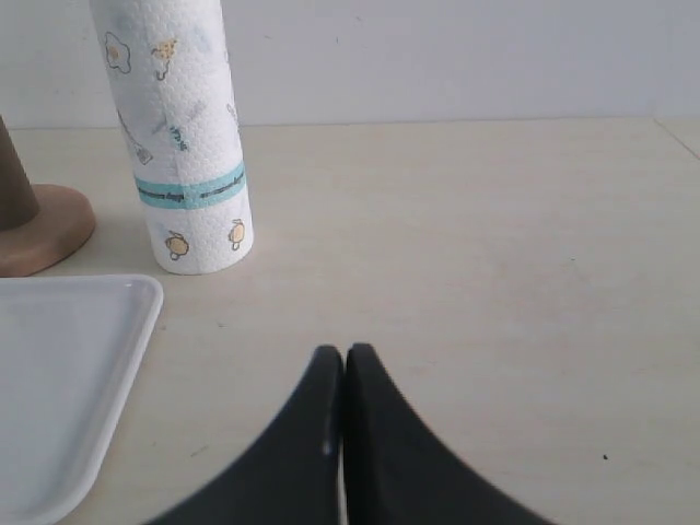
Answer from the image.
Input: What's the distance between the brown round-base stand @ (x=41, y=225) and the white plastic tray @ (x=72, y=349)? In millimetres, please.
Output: Approx. 149 mm
